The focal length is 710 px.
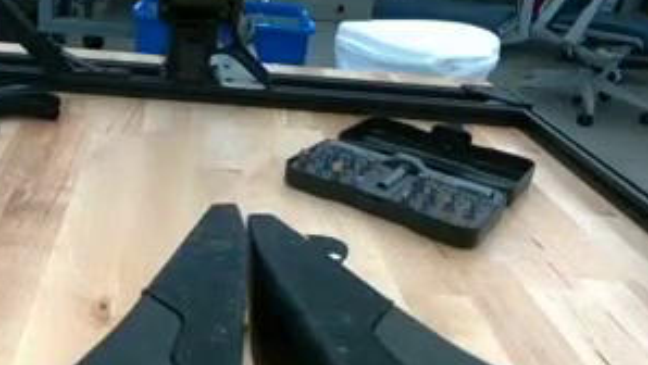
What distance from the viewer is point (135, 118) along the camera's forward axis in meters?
0.671

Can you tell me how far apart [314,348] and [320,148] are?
1.794ft

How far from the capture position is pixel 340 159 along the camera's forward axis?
60.0 cm

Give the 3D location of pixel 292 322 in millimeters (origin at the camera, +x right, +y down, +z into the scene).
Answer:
(-4, 15, 80)

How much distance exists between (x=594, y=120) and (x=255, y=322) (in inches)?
147.76

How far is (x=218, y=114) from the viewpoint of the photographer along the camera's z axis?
0.712 metres

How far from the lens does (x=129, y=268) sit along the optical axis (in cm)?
43.3

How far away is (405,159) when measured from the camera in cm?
61.5

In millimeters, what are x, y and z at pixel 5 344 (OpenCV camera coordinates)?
(-163, 85, 347)

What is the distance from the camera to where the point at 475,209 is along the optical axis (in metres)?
0.555

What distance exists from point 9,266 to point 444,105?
0.521 meters

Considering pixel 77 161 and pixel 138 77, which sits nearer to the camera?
pixel 77 161

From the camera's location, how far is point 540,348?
438 millimetres

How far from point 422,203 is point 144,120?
280 millimetres

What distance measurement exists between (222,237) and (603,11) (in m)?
3.842

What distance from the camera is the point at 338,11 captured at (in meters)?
4.746

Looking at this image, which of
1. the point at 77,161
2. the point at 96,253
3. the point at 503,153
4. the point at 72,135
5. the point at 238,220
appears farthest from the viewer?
the point at 503,153

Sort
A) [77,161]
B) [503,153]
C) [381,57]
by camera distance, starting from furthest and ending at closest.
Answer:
[381,57]
[503,153]
[77,161]

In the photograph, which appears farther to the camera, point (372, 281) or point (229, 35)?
point (229, 35)

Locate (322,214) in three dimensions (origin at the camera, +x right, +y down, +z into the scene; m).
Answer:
(-0.003, 0.023, 0.550)

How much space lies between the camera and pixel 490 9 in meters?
2.939

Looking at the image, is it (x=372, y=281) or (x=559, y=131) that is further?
(x=559, y=131)

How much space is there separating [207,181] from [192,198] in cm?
3.6
